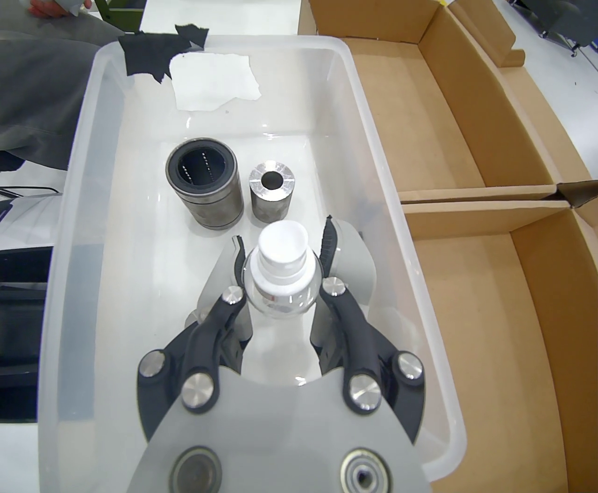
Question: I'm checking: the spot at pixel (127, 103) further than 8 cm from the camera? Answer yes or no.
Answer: yes

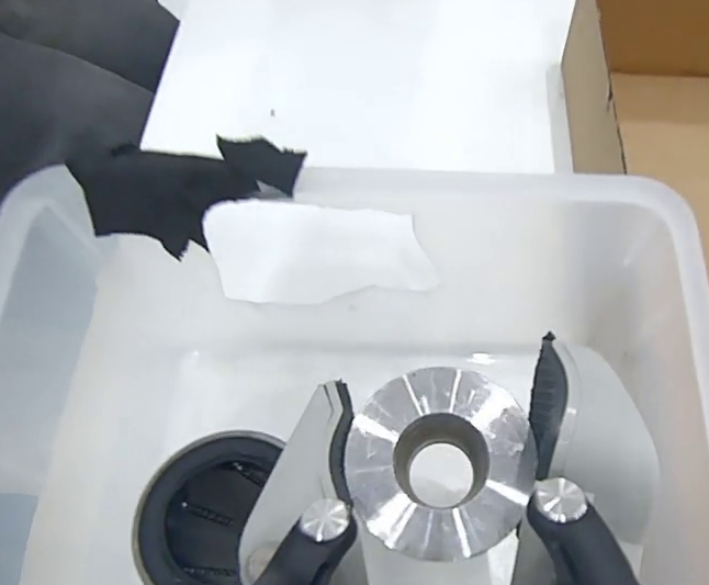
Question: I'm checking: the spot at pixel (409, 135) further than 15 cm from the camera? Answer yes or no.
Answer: yes

